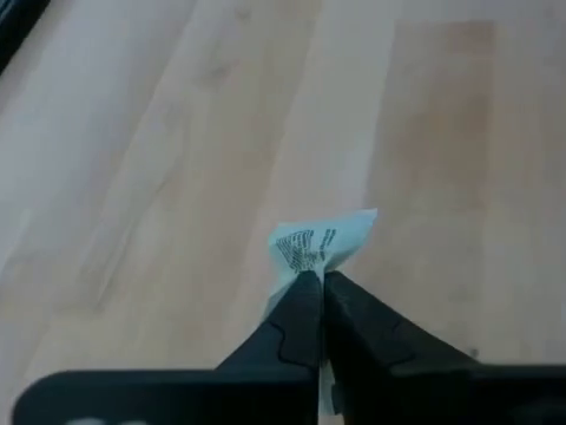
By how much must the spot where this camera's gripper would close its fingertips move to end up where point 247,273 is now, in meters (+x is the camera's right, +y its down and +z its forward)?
(-0.025, 0.006, 0.057)

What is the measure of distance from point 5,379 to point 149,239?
0.093m

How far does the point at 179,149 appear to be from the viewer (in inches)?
8.28

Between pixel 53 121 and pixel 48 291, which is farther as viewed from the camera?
pixel 53 121

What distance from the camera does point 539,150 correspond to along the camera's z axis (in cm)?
15.4

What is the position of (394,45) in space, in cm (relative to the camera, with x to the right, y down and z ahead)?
(5.8, -8.7, 20.0)

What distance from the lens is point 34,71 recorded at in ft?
0.941

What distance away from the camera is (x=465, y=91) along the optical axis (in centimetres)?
17.6

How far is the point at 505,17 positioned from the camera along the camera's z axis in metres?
0.188

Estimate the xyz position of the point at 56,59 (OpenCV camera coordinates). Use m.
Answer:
(-0.172, -0.115, 0.286)

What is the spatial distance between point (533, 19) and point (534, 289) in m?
0.133

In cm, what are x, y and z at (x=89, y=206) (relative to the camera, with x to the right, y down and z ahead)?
(-10.7, -0.4, 21.0)

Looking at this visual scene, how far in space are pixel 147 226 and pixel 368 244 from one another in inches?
4.32

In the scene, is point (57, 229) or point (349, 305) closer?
point (349, 305)

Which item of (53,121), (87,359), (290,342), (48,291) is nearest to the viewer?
(290,342)

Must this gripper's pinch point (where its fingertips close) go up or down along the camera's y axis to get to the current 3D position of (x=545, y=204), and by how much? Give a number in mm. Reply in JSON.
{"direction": "up", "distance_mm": 23}

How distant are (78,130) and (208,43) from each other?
0.100m

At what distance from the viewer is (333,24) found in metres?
0.219

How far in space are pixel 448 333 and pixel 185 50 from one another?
8.74 inches

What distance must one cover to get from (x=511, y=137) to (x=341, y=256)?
10.5 cm

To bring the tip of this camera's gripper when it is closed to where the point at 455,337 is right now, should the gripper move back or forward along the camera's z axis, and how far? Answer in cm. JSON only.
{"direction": "forward", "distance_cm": 2.4}

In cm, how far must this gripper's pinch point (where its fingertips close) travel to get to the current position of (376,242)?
5.6

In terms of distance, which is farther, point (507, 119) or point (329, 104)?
point (329, 104)

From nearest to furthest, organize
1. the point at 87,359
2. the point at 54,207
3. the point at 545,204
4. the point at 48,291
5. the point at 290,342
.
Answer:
the point at 290,342 → the point at 545,204 → the point at 87,359 → the point at 48,291 → the point at 54,207

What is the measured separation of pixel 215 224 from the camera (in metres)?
0.182

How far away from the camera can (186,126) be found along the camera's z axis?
0.708ft

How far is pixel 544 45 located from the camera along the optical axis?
0.575ft
